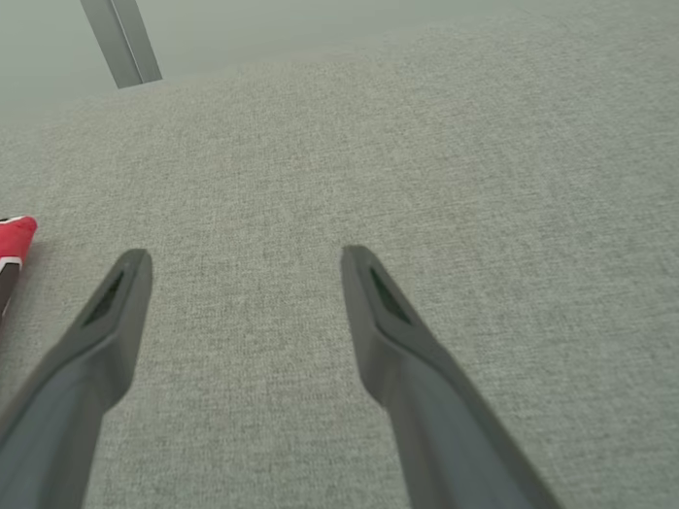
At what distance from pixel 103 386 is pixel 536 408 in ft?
0.424

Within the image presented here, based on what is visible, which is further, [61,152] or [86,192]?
[61,152]

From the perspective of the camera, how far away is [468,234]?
20.5cm

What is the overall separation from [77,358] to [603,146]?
0.782 ft

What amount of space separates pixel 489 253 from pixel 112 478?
0.155 metres

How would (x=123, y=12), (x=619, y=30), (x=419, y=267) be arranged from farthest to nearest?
(x=123, y=12)
(x=619, y=30)
(x=419, y=267)

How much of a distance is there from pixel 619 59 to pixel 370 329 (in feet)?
0.917

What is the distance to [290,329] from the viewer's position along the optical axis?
17.8 centimetres

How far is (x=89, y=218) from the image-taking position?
22.8 centimetres

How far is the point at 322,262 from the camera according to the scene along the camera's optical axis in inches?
7.80

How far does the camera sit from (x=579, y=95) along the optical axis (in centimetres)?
27.0

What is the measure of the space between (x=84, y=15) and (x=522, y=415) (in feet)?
2.233

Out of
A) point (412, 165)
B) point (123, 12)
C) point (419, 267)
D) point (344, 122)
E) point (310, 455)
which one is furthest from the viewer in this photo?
point (123, 12)

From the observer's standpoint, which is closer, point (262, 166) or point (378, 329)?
point (378, 329)

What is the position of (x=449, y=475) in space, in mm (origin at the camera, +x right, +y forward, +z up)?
(14, 70, -29)

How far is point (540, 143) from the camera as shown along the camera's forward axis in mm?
243

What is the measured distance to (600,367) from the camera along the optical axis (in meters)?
0.167

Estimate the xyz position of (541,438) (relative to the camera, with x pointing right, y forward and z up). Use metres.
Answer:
(0.055, 0.154, -0.052)

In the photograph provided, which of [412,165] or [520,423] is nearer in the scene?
[520,423]

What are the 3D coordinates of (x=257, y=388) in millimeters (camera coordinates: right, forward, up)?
(-27, 163, -45)

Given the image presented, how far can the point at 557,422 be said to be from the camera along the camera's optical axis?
157 mm

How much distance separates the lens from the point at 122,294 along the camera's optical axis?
8.5 cm

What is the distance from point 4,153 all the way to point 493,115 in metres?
0.310
